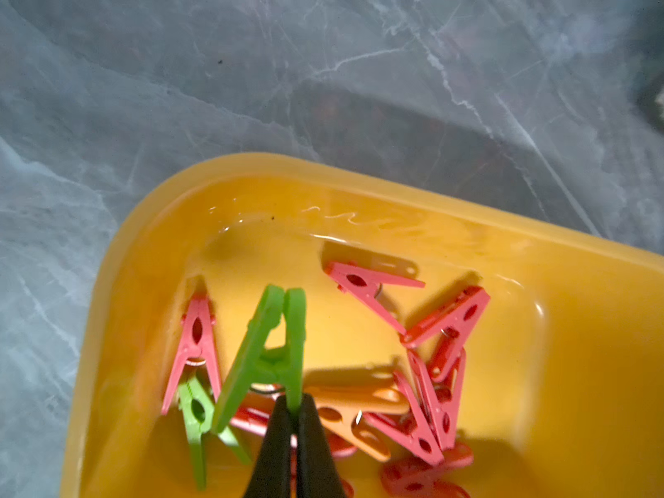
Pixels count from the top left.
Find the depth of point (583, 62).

19.7 cm.

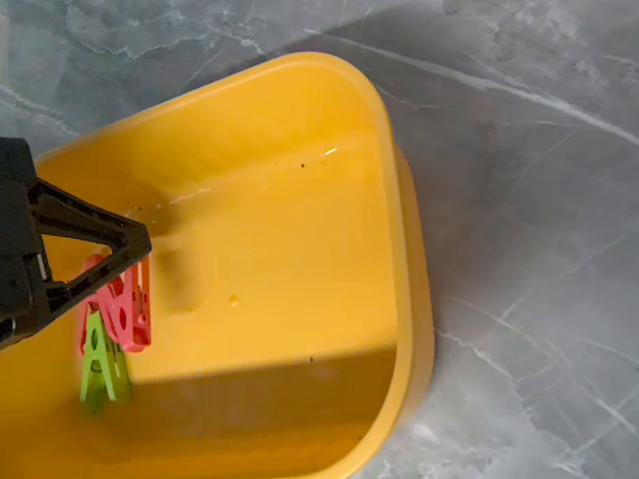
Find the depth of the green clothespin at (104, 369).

31.1 cm.

